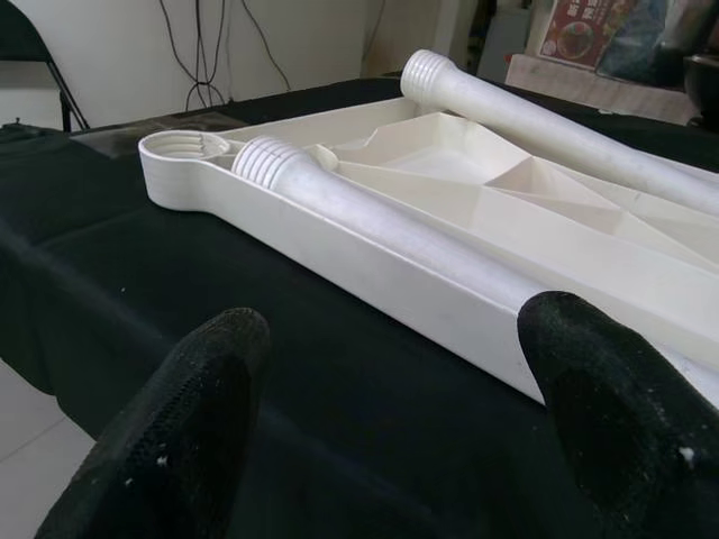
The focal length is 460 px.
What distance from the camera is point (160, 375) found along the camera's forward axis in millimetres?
71

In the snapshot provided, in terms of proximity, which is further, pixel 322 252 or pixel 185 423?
pixel 322 252

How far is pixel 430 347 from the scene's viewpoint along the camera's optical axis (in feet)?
0.696

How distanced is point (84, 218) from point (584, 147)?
36.7 centimetres

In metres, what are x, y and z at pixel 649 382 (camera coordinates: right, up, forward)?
(0.041, -0.016, 0.066)

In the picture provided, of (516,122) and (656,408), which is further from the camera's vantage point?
(516,122)

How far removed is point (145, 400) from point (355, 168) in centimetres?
24.1

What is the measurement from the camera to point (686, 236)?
0.296 m

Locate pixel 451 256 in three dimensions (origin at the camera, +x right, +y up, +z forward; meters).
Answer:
(0.042, 0.005, 0.208)

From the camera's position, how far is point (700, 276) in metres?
0.237

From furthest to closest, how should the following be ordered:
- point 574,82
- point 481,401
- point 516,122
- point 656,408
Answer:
1. point 574,82
2. point 516,122
3. point 481,401
4. point 656,408

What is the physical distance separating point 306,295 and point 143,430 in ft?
0.562

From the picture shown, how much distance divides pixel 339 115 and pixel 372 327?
9.57 inches

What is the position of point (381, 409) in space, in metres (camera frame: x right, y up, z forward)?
(0.009, -0.055, 0.180)

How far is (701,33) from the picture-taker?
106.4 centimetres

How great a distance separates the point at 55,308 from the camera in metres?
0.238

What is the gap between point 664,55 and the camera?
3.557 ft

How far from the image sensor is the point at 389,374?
0.195 m

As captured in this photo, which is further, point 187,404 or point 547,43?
point 547,43

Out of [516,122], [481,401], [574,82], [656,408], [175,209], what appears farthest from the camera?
[574,82]

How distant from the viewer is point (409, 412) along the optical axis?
0.180 m

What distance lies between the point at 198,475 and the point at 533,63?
54.48 inches

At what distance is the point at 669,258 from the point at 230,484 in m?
0.256
